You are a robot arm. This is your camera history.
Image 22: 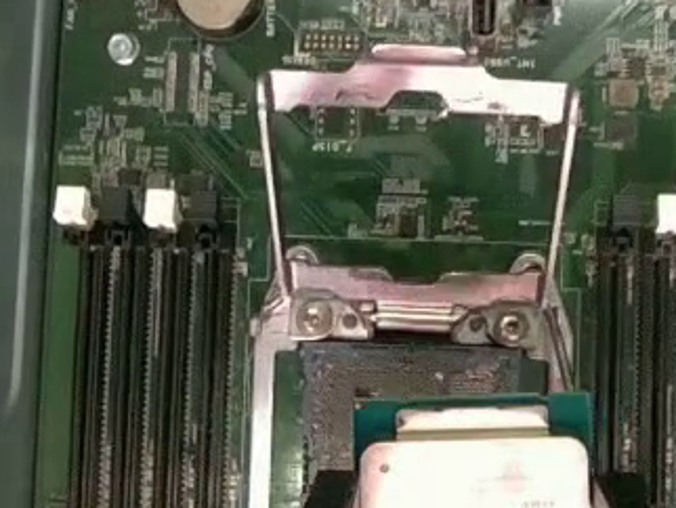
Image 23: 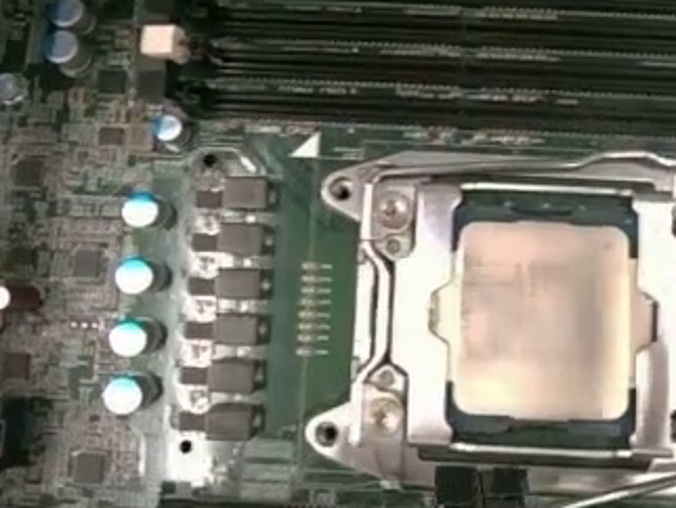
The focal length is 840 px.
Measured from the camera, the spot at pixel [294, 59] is 0.197 m away.
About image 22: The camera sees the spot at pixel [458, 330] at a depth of 0.195 m.
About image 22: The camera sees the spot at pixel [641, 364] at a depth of 0.193 m.
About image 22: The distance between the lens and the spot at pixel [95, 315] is 0.208 m.
